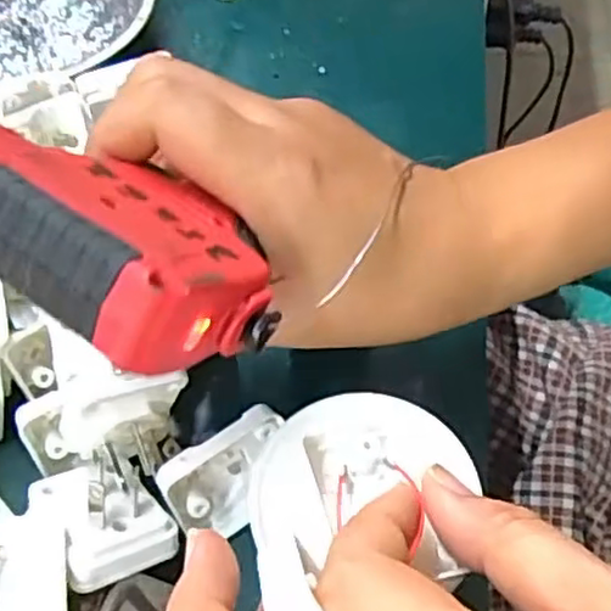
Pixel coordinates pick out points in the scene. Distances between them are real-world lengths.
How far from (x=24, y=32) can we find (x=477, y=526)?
0.354m

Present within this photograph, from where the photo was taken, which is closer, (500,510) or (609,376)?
(500,510)

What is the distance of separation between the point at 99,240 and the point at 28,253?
0.75 inches

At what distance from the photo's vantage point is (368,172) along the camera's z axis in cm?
24.3

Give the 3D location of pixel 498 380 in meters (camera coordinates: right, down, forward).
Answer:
(0.090, 0.035, 0.370)

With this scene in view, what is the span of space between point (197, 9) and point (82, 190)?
284 mm

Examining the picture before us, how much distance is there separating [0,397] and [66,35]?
0.227m

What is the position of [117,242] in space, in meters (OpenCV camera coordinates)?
(-0.043, -0.014, 0.181)

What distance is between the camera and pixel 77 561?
0.250 metres

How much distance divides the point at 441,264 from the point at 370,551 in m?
0.106

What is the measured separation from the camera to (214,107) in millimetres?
226

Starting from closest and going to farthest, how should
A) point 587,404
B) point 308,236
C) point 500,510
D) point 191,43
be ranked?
1. point 500,510
2. point 308,236
3. point 587,404
4. point 191,43

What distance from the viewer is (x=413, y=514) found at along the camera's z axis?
0.193 m

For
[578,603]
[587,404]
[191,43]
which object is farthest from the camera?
[191,43]

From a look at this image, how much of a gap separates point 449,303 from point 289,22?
0.255m

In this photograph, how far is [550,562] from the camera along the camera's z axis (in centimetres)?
17.8

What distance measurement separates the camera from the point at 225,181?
223 mm

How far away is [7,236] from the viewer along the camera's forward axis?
18.6 centimetres

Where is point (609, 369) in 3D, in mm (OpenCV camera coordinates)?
(143, 30, 373)

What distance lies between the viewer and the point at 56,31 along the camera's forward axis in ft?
1.401

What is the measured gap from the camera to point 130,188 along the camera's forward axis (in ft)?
0.697

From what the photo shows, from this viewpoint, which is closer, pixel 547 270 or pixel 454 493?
pixel 454 493

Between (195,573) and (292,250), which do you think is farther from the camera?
(292,250)
